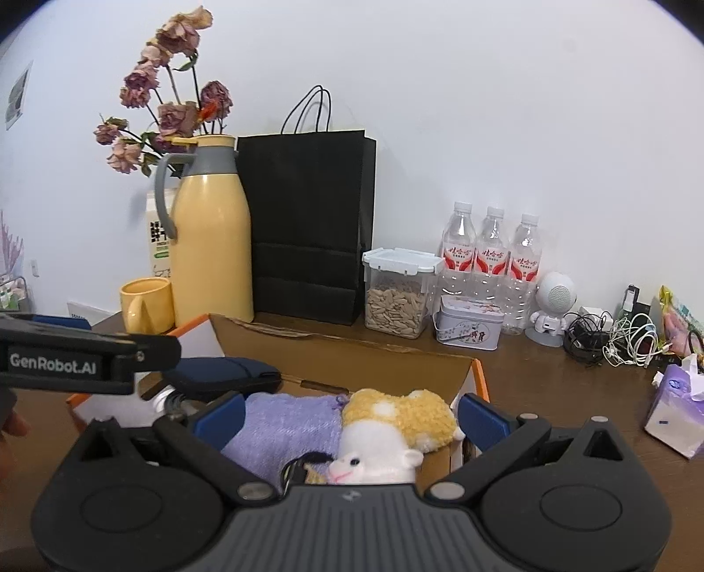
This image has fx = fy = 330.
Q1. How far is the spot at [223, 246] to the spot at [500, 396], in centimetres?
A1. Around 44.0 centimetres.

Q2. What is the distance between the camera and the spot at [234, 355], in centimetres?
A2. 40.3 centimetres.

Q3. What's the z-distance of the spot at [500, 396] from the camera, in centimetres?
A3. Somewhere near 38.3 centimetres.

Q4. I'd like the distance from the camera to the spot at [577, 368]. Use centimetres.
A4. Roughly 45.6 centimetres.

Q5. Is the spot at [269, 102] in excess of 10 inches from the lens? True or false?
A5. True.

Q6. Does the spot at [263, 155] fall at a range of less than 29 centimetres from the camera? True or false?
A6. False.

